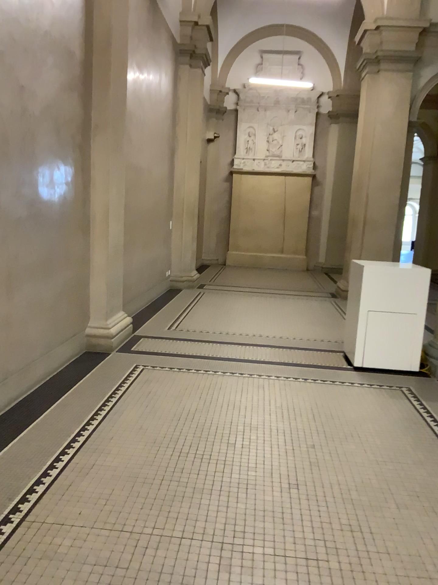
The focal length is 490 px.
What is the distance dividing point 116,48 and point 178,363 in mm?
3024

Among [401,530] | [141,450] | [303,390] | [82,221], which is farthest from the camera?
[82,221]

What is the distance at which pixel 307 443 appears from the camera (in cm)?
304

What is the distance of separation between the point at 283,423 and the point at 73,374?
72.0 inches

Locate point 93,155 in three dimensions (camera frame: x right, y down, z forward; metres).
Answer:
(-1.19, -1.27, 4.60)

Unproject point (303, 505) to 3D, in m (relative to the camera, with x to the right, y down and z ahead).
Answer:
(0.41, 1.05, 2.38)

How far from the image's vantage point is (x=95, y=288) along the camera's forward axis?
15.8 ft

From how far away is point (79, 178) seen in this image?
4.38 meters

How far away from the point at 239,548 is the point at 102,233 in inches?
136

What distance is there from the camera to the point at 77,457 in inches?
107

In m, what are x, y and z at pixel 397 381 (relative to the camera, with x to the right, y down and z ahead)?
(1.57, 0.80, 4.32)

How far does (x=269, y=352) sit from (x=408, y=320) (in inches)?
53.2

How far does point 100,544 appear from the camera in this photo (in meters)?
2.04

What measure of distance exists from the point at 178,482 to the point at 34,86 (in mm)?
2749

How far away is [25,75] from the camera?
3.23m

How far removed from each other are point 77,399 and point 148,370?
832 millimetres

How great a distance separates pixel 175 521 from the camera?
2203mm

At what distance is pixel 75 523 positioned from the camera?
216 centimetres

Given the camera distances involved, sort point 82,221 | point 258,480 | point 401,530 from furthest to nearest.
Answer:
point 82,221
point 258,480
point 401,530

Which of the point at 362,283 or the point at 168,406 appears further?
the point at 362,283

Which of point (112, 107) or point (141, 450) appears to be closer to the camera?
point (141, 450)

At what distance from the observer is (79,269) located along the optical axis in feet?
14.9

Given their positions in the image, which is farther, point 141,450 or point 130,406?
point 130,406
